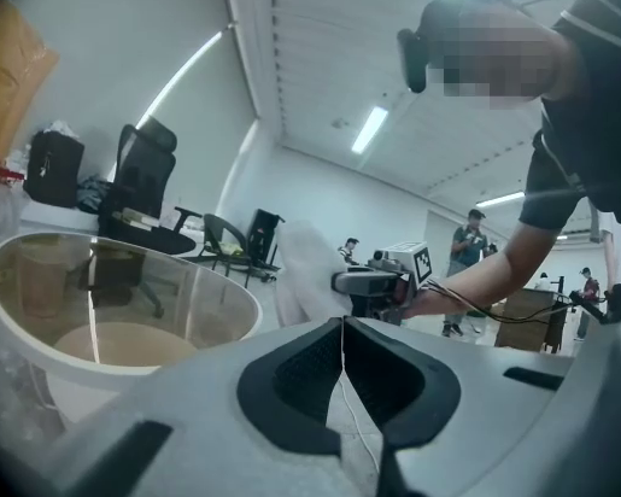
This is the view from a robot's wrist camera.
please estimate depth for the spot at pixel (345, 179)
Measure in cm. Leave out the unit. 417.0
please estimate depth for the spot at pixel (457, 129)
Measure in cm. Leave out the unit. 189.4
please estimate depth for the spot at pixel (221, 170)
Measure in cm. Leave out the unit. 265.9
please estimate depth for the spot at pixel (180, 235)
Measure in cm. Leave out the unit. 116.1
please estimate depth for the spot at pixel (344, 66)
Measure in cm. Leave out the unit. 166.8
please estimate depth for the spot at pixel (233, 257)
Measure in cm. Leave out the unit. 157.1
